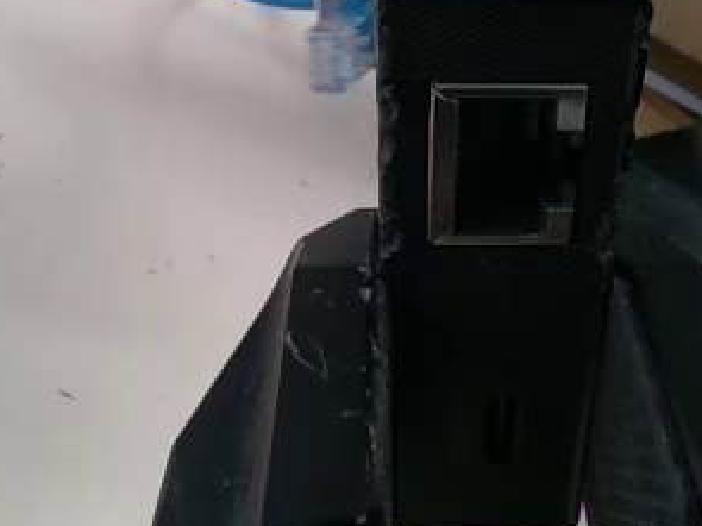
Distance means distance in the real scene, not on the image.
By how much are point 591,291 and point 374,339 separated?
20 mm

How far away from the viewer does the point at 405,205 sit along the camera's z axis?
7.9 centimetres

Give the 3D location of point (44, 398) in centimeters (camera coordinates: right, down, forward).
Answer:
(-6.8, 3.0, 21.5)

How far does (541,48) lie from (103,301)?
18.4 cm

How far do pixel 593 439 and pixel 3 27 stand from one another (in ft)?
0.824

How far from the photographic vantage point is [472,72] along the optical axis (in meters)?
0.074

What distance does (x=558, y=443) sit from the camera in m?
0.088

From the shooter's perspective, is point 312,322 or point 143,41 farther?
point 143,41

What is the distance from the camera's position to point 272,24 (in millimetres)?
340

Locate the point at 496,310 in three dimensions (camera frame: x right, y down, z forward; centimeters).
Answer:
(1.3, 0.4, 8.2)

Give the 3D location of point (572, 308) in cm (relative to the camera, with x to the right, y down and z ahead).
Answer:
(1.9, 0.4, 8.1)

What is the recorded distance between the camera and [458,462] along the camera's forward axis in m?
0.090

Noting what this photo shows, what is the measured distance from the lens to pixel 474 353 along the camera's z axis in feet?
0.274

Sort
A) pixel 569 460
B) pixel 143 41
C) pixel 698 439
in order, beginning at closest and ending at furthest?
pixel 698 439, pixel 569 460, pixel 143 41

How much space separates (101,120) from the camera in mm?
277

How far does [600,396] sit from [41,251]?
0.610 feet

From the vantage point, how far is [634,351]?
74 mm

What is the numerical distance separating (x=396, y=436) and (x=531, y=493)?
1.5 cm

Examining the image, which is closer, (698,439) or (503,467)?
(698,439)

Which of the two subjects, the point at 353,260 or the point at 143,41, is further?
the point at 143,41

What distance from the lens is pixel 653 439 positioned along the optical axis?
0.226 ft

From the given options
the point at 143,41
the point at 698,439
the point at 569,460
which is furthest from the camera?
the point at 143,41
